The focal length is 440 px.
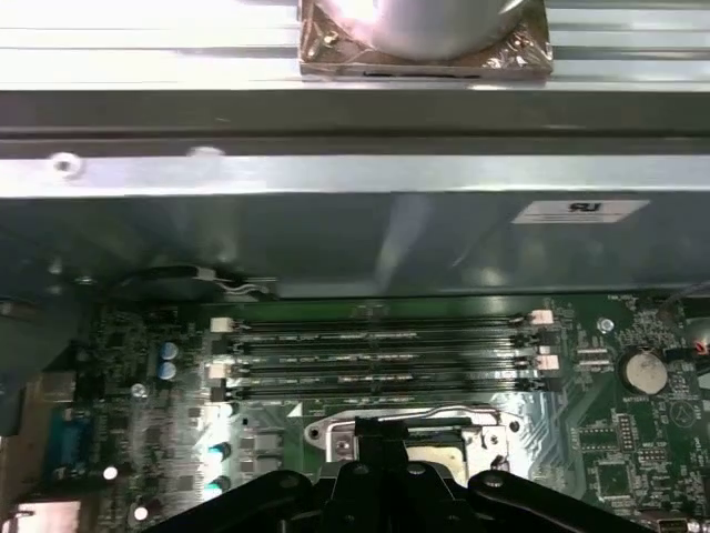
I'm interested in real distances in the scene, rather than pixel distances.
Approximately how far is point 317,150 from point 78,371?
0.617 ft

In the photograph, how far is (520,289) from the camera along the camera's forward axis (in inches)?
8.38

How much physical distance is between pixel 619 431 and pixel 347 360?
13.7 centimetres

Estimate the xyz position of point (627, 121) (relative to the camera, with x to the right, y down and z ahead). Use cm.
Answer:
(4.8, -2.7, 7.7)

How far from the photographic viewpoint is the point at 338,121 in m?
0.075

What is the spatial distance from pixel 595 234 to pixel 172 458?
19.9 cm

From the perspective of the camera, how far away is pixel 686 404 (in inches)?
8.52

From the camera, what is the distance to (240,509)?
97 millimetres

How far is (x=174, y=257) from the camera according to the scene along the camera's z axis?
157 mm

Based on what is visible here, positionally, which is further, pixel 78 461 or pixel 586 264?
pixel 78 461

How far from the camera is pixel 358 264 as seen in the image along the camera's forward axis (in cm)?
17.1

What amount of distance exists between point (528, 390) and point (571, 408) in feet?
0.077

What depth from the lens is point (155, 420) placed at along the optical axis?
206 millimetres

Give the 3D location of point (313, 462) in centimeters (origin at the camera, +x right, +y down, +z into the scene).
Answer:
(-1.9, 8.9, 20.4)

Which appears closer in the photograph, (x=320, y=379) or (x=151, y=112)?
(x=151, y=112)

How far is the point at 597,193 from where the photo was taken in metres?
0.077
